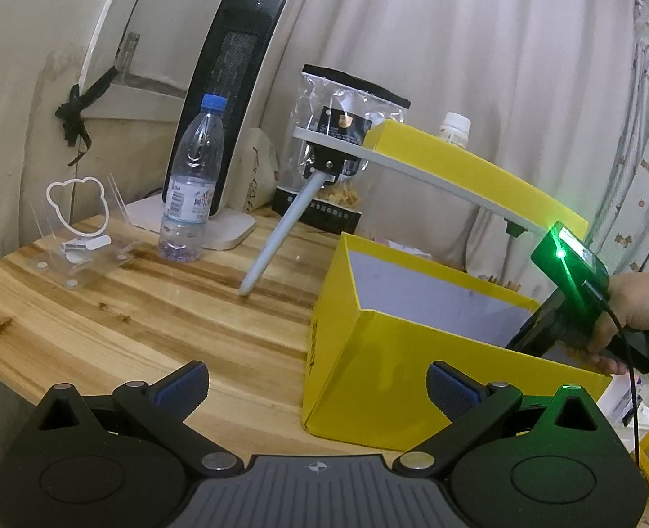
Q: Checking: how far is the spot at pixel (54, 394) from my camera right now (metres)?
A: around 0.067 metres
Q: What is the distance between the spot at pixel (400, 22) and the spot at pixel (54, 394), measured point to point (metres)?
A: around 1.014 metres
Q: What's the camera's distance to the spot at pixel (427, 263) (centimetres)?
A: around 37.4 centimetres
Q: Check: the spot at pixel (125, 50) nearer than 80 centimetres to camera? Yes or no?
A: yes
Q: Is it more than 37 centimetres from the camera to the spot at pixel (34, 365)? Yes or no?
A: no
